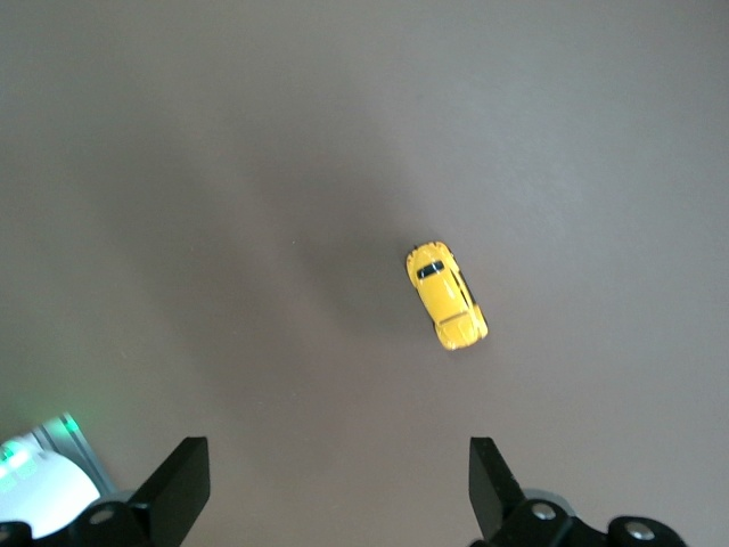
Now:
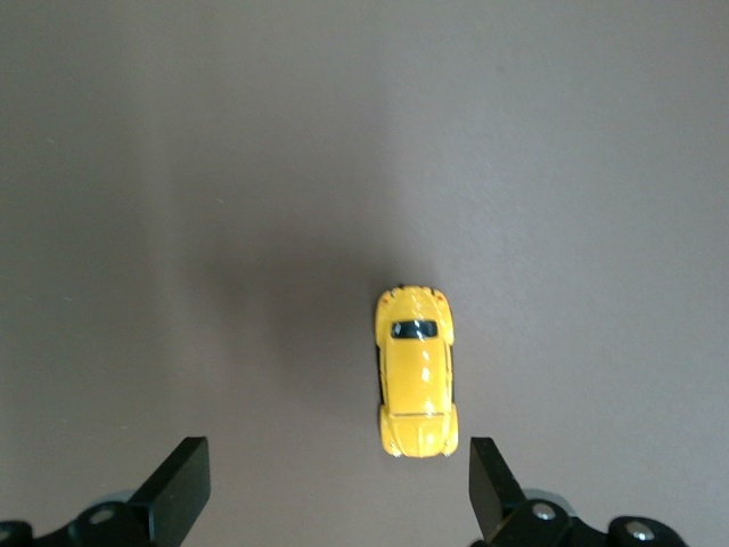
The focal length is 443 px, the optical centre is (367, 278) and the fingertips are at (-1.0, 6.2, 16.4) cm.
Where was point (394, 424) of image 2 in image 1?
[443, 329]
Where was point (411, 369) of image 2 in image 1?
[439, 293]
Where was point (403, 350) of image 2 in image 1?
[430, 284]
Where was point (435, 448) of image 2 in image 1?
[474, 335]
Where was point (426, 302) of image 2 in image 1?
[433, 251]
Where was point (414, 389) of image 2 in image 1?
[445, 304]
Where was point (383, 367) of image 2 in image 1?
[423, 299]
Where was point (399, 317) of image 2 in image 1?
[420, 266]
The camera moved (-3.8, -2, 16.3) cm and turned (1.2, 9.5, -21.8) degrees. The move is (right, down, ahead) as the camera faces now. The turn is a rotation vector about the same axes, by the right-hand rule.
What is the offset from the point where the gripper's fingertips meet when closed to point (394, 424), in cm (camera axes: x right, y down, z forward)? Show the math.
Match in image 1: (443, 329)
Lens distortion: small
With the camera's turn undone = (443, 329) rotated by (-1.2, -9.5, 21.8) degrees = (345, 348)
Disparity in y = 348 - 424 = -76 px
Pixels from centre = 348 - 278 = 70 px
Depth = (focal length * move down - pixels from centre * move ahead) / disparity = (443 * (-2) - 70 * 16.3) / (-76) = (-886 - 1141) / (-76) = -2027 / (-76) = 26.7 cm
Right of the camera = (x - centre x) * depth / focal length = (394 - 367) * 26.7 / 443 = 1.6 cm
Down from the camera = (y - centre y) * depth / focal length = (424 - 278) * 26.7 / 443 = 8.8 cm
From the fingertips = (right, down, depth) - fingertips = (1.6, 8.8, 26.7) - (-1.0, 6.2, 16.4) = (2.6, 2.6, 10.3) cm
Is that point where the fingertips would close? no
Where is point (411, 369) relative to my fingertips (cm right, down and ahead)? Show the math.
Match in image 1: (439, 293)
Lens distortion: small
With the camera's turn undone = (439, 293) rotated by (-1.2, -9.5, 21.8) degrees = (354, 314)
Disparity in x = 354 - 411 = -57 px
Pixels from centre = 354 - 367 = -13 px
Depth = (focal length * move right - pixels from centre * move ahead) / disparity = (443 * (-3.8) - (-13) * 16.3) / (-57) = (-1683.4 - (-211.9)) / (-57) = -1471.5 / (-57) = 25.8 cm
Right of the camera = (x - centre x) * depth / focal length = (411 - 367) * 25.8 / 443 = 2.6 cm
Down from the camera = (y - centre y) * depth / focal length = (369 - 278) * 25.8 / 443 = 5.3 cm
From the fingertips = (right, down, depth) - fingertips = (2.6, 5.3, 25.8) - (-1.0, 6.2, 16.4) = (3.6, -0.9, 9.4) cm
Is that point where the fingertips would close? no
